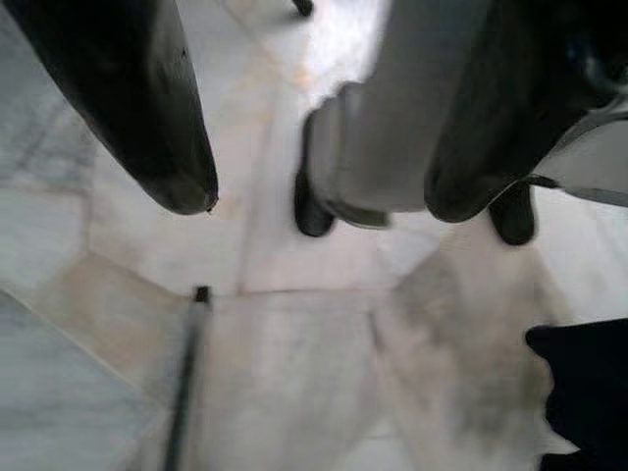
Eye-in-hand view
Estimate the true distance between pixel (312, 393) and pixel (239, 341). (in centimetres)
13.2 centimeters
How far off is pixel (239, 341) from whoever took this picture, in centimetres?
56.6 centimeters
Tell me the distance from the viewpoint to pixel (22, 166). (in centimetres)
55.0 centimeters
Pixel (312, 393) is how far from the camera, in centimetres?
57.7 centimeters
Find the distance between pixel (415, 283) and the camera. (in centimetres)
60.5 centimeters
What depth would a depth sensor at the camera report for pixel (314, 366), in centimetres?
57.9 centimeters
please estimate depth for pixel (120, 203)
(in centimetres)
56.2 centimeters
